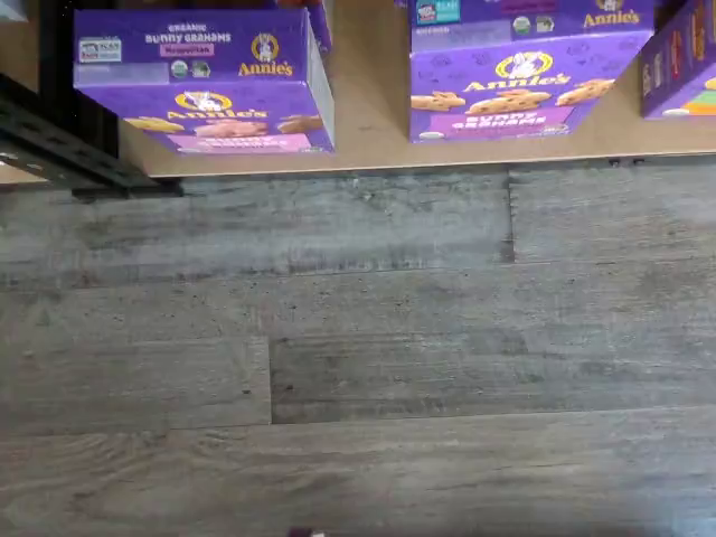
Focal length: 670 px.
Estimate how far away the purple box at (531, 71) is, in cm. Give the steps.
Real span ~ 13.9 cm
Opposite edges: (412, 71), (622, 71)
Span in the image = 622 - 412 = 210 px
Distance from the camera = focal length * real span / span in the image = 670 * 13.9 / 210 = 44.3 cm
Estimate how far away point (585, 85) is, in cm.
45.8
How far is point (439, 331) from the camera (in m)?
0.643
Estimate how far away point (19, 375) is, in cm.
66.5
